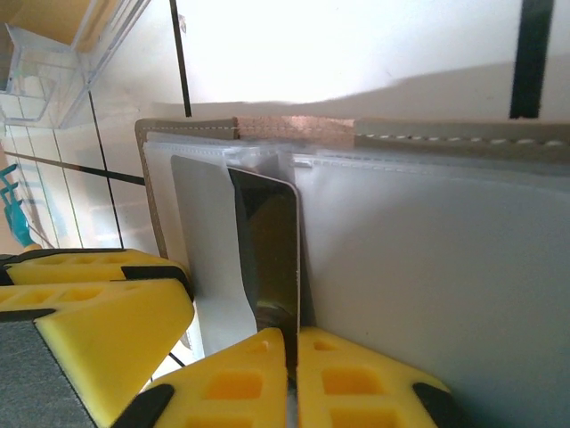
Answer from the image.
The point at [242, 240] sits 9.7 centimeters from the camera.
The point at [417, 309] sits 6.6 centimeters from the camera.
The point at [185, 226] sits 12.1 centimeters from the camera.
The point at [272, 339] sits 8.2 centimeters from the camera.
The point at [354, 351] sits 7.5 centimeters from the camera.
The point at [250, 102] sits 9.7 centimeters from the camera.
